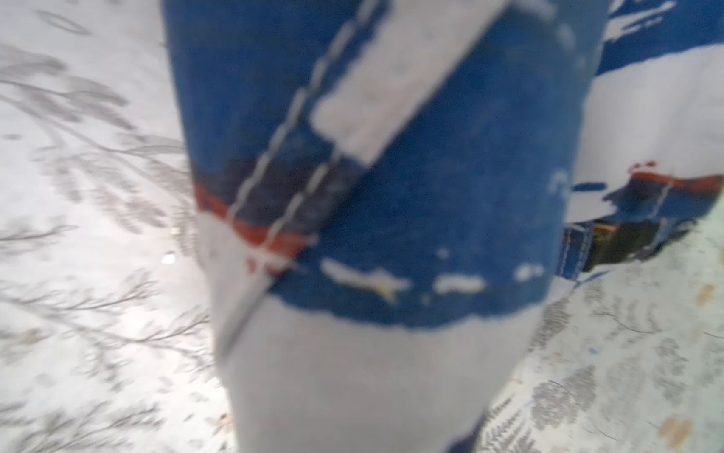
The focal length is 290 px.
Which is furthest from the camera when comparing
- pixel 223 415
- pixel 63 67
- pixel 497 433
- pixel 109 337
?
pixel 497 433

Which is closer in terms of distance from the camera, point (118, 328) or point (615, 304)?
point (118, 328)

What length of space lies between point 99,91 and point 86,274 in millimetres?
56

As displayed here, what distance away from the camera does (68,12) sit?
0.072 meters

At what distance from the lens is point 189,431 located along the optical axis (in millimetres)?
121

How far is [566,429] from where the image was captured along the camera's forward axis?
0.779ft

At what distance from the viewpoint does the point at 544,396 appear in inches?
8.37

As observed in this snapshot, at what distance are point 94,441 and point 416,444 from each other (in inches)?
5.16

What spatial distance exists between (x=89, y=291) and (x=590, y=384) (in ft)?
1.032

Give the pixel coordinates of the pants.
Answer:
(381,233)

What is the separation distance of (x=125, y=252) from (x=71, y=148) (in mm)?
34

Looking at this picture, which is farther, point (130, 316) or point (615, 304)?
point (615, 304)

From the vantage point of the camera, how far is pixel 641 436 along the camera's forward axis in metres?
0.293

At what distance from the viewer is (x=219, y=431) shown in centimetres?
12.6

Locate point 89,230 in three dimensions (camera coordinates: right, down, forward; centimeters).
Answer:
(-9.0, 0.1, 8.8)

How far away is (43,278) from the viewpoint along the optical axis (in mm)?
87

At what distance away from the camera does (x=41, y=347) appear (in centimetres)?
9.2

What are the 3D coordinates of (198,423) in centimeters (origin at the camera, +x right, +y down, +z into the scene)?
(-7.2, 8.0, 12.1)
